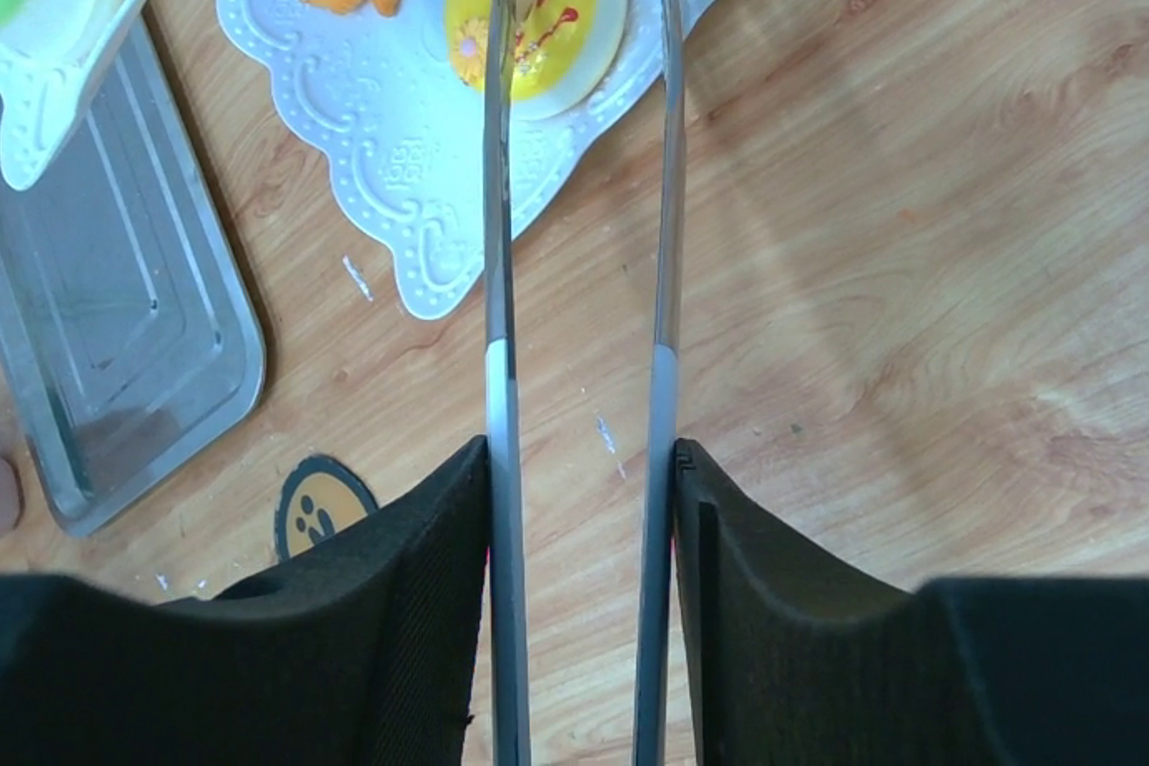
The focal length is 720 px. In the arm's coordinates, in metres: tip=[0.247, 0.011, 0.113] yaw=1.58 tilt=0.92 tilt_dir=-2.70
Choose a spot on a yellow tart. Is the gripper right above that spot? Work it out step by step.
Yellow tart: pixel (558, 25)
Where the gripper would land: (750, 405)
Error right in the picture: about -0.051 m
Error up in the picture: about 0.119 m
Picture right, in the arm's axes = (cos(yaw), sin(yaw)) = (cos(1.58), sin(1.58)) = (-0.009, 1.000)
Picture up, in the arm's axes = (-sin(yaw), cos(yaw)) = (-1.000, -0.009)
Move = error right * picture right + error up * picture up = -0.051 * (-0.009, 1.000) + 0.119 * (-1.000, -0.009) = (-0.119, -0.052) m
Target = tip + move = (0.247, 0.011) + (-0.119, -0.052) = (0.128, -0.041) m
Length of the move = sqrt((-0.119)^2 + (-0.052)^2) = 0.130 m
Lined up (within 0.02 m)? 0.130 >= 0.02, so no
